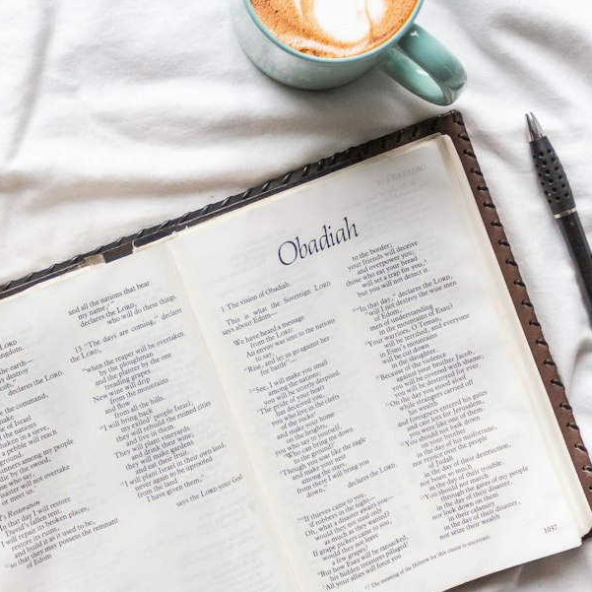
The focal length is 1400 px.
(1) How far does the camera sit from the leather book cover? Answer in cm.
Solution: Around 68.9 cm.
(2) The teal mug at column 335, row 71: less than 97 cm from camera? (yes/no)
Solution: Yes.
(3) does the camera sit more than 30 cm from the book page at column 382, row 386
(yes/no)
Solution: Yes.
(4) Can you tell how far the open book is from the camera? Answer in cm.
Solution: Around 69.4 cm.
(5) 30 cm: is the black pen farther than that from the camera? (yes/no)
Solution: Yes.
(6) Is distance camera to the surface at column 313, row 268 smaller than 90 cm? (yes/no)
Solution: Yes.
